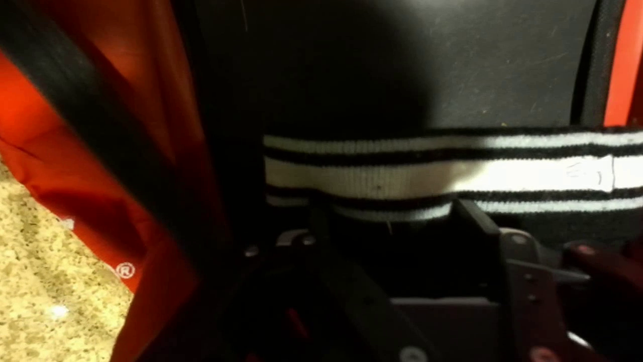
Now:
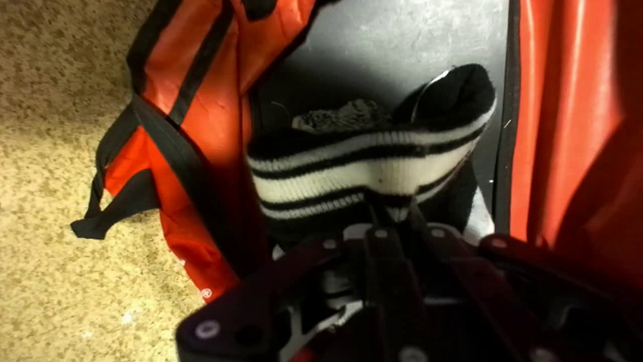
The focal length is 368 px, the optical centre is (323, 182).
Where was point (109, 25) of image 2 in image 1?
out of view
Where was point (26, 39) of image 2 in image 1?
out of view
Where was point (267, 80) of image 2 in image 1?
out of view
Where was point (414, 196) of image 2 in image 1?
moved
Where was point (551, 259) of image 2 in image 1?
on the gripper
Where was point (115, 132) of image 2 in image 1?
out of view
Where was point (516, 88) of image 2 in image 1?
out of view
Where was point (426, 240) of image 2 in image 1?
on the gripper
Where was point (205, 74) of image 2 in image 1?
out of view
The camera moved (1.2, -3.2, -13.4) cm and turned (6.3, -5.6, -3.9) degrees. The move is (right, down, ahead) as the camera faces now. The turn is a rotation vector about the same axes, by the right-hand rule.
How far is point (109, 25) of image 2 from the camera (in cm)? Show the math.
Match in image 1: out of view, so can't triangulate
Depth by eye ~ 32.7 cm
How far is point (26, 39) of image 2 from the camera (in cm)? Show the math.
Match in image 1: out of view, so can't triangulate
Depth by eye ~ 33.6 cm
